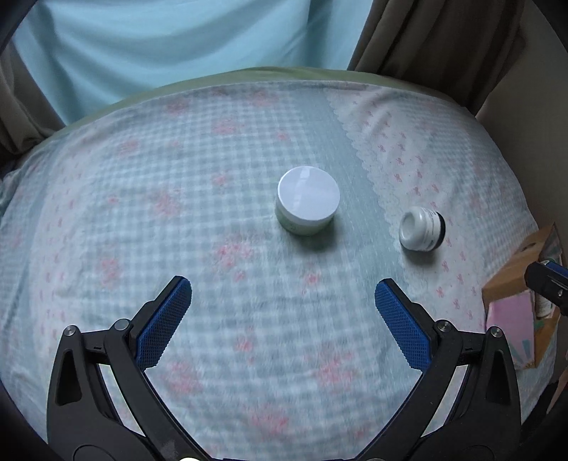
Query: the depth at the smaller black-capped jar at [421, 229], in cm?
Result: 21.6 centimeters
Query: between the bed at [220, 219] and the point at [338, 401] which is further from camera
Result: the bed at [220, 219]
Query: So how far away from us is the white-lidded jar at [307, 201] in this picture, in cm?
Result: 22.6 centimeters
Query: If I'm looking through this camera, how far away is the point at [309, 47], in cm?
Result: 51.0 centimeters
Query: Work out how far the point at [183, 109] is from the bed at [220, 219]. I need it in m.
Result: 0.250 meters
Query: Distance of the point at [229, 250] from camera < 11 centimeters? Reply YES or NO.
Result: NO
